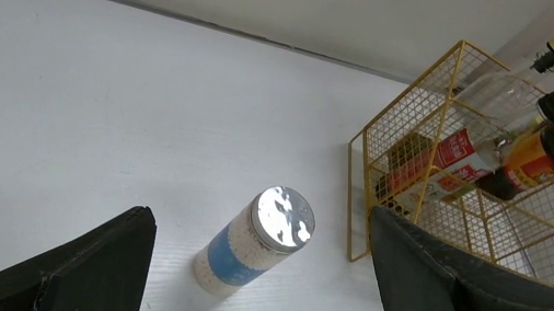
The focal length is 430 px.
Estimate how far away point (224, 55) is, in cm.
64.7
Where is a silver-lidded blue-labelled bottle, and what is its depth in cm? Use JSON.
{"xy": [273, 227], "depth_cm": 34.9}
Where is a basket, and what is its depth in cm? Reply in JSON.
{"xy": [519, 233], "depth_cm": 83.9}
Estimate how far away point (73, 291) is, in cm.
9.0
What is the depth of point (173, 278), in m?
0.44
